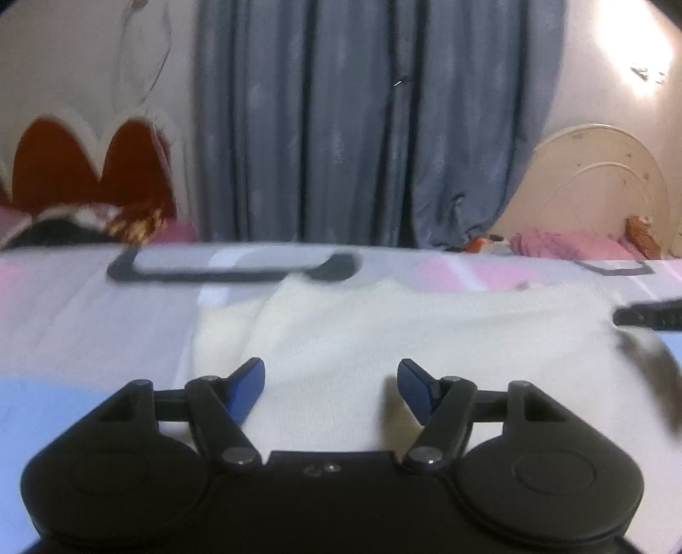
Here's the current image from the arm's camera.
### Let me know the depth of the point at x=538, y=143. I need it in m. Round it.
about 1.02 meters

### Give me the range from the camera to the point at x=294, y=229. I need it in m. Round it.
about 1.10 meters

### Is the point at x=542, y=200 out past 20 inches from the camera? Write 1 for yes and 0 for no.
1

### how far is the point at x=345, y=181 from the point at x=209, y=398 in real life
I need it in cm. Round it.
about 107 centimeters

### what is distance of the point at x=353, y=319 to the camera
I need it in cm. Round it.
about 22 centimeters

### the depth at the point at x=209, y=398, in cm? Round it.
about 8 centimeters

